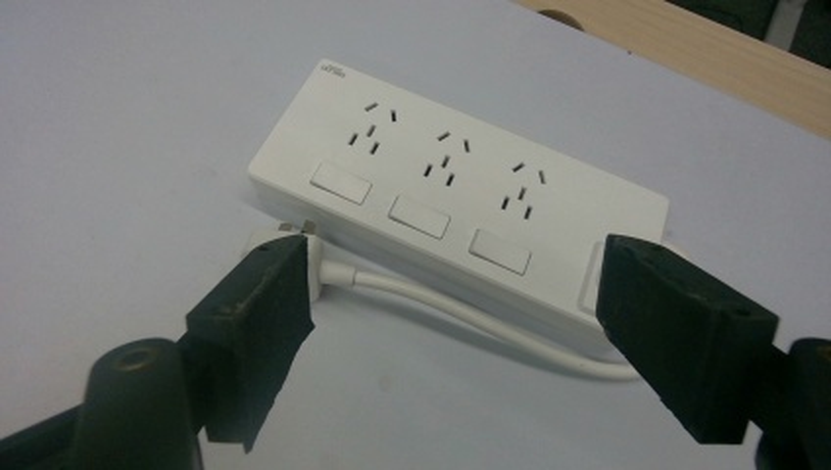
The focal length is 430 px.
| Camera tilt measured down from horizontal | 69 deg |
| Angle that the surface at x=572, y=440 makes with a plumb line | 90 deg |
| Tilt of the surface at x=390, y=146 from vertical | 89 deg |
